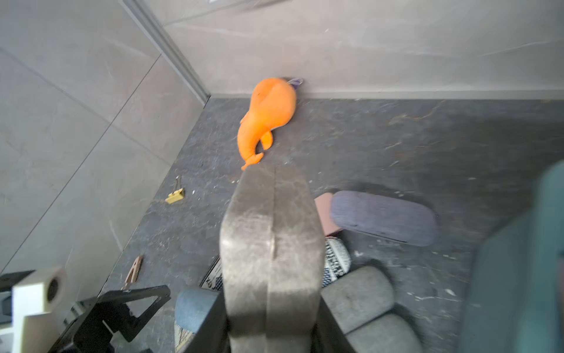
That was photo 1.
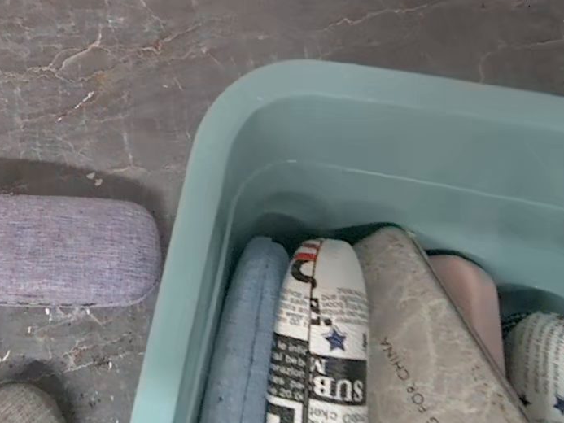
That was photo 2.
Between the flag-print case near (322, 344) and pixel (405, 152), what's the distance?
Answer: 7.6cm
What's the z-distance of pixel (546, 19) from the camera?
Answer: 43.1cm
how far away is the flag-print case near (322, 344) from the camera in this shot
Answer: 21.4cm
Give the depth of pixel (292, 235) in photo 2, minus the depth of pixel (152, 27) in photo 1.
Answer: -29.0cm
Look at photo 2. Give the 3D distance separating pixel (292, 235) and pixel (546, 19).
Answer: 26.2cm
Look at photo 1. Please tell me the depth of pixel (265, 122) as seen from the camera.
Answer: 49.5cm
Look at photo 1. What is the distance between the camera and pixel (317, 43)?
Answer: 44.6cm
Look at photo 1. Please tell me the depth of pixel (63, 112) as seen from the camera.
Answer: 46.6cm
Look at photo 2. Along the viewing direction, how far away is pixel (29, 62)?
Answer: 38.1cm
